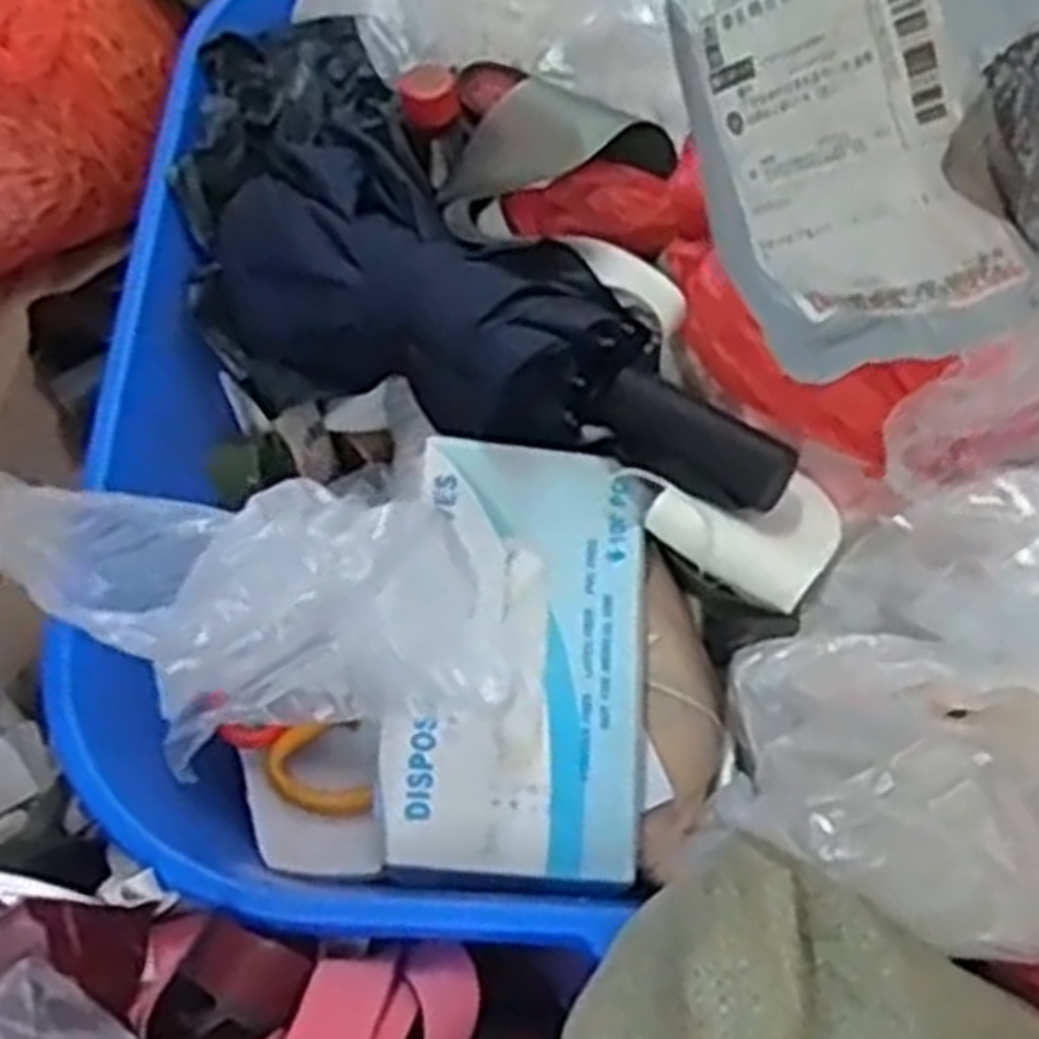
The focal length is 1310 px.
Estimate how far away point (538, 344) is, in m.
0.60
